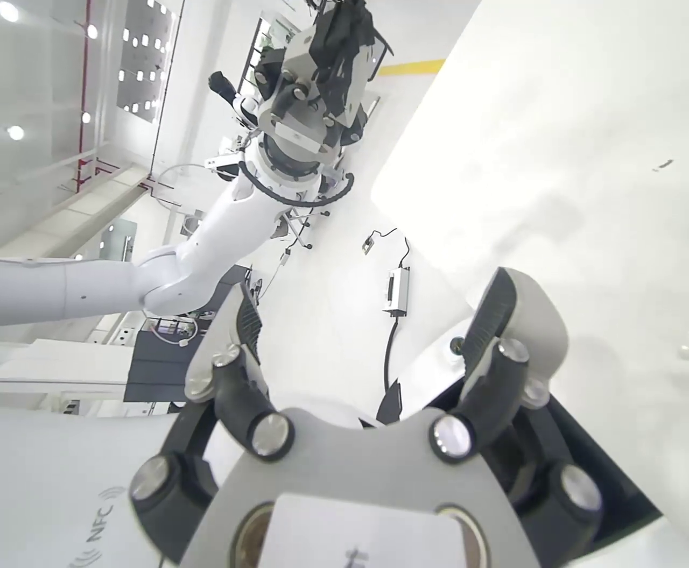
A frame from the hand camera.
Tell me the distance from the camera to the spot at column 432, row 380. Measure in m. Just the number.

0.678

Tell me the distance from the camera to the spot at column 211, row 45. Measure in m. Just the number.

4.916

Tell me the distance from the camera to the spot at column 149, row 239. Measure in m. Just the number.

5.422

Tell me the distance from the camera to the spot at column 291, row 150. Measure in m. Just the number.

0.234

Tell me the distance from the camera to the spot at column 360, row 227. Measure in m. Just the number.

2.091

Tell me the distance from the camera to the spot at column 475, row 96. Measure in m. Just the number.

0.414

